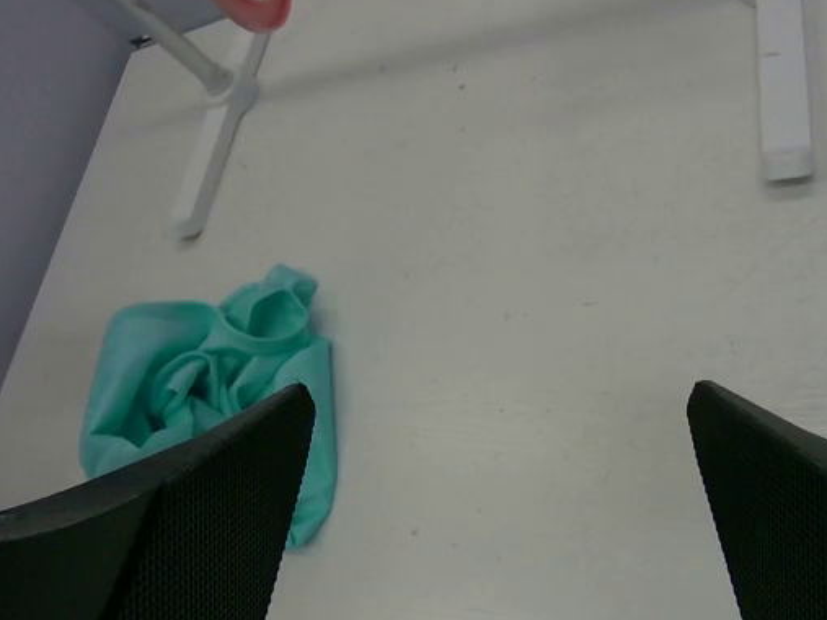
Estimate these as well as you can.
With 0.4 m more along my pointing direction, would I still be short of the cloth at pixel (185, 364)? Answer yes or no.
no

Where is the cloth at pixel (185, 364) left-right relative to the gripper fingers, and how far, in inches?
left by 9.7 in

